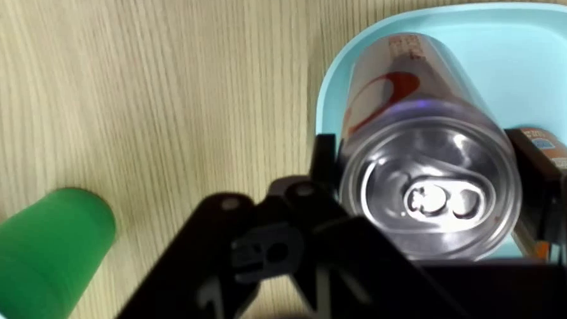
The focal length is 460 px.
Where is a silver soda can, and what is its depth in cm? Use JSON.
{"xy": [431, 180], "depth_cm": 13.7}
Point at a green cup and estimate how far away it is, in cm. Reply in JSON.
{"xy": [5, 286], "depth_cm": 22.5}
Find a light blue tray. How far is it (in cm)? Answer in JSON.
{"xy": [547, 62], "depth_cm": 28.4}
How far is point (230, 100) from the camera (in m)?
0.302
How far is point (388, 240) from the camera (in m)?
0.090
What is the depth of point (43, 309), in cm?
23.8
